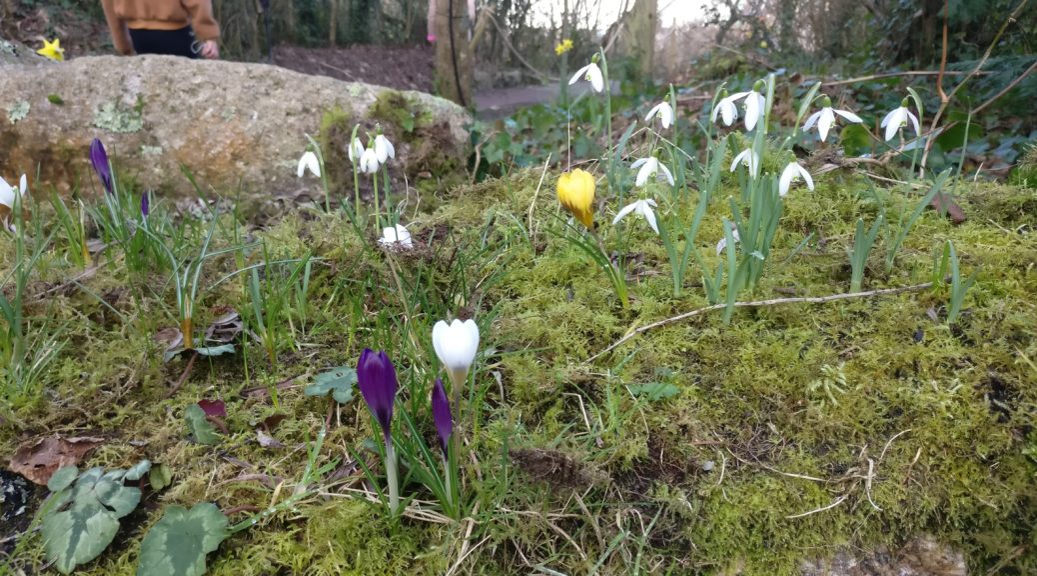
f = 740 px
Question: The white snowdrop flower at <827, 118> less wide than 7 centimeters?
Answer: Yep

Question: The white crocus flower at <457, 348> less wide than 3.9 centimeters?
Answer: Yep

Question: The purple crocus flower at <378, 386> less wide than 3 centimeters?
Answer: Yep

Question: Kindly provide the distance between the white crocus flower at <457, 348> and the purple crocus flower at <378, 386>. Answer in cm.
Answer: 3.7 centimeters

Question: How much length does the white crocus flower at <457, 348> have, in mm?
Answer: 28 millimeters

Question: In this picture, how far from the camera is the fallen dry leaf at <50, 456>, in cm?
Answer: 38.4 centimeters

